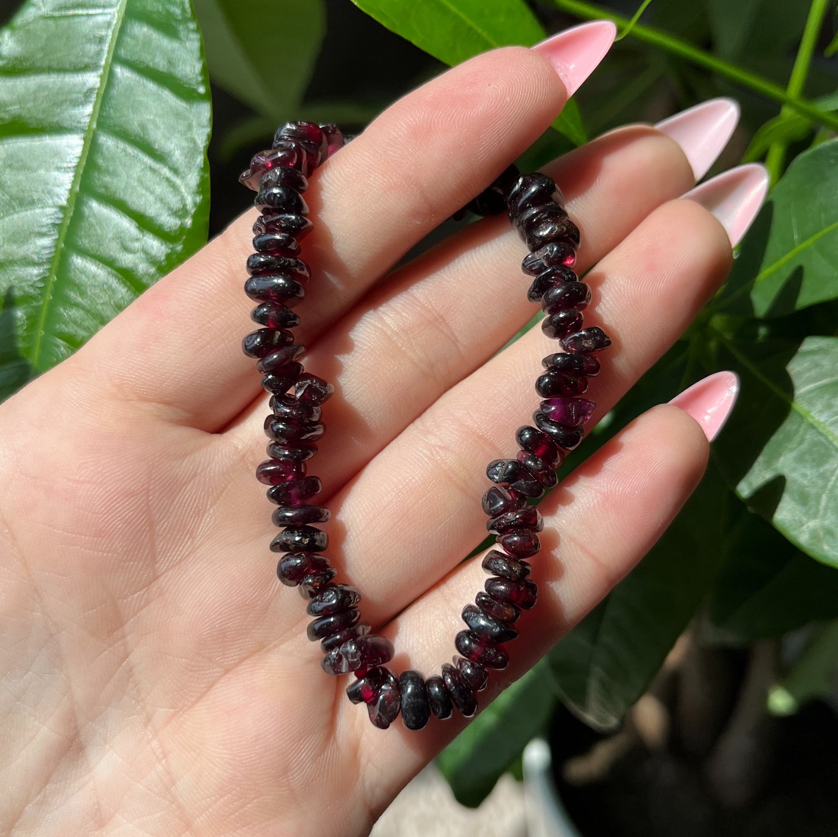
Judge whether the surface at (447, 499) lies more than 12 cm away from the camera. Return JSON.
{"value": true}
Quick one: depth of the bracelet at (307, 427), in centimetres? Return JSON.
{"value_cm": 16.5}
the depth at the surface at (224, 257), in centimetres? Return JSON.
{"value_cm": 16.9}
Quick one: depth of the surface at (422, 292), in centimetres? Return JSON.
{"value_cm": 17.5}
What's the range from the camera to the surface at (661, 210), in centimetres? Return JSON.
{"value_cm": 17.1}
